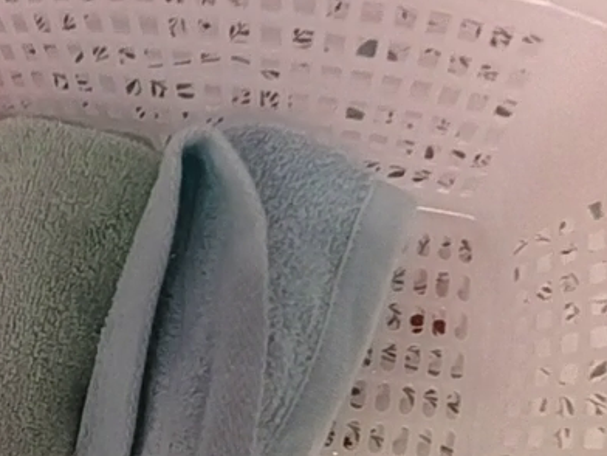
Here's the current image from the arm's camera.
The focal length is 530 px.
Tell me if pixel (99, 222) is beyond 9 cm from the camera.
yes
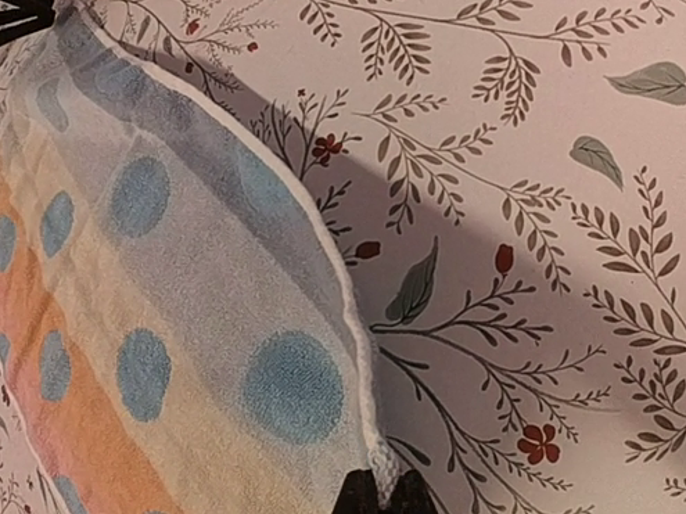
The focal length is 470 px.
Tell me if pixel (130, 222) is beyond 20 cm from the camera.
yes
